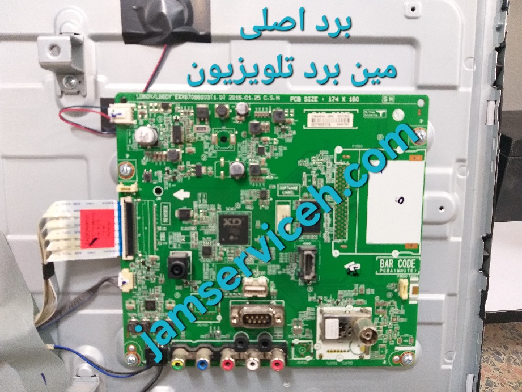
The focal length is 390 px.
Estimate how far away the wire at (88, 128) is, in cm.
22.0
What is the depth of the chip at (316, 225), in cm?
22.5
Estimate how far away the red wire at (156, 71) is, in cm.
22.1
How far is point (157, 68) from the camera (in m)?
0.220
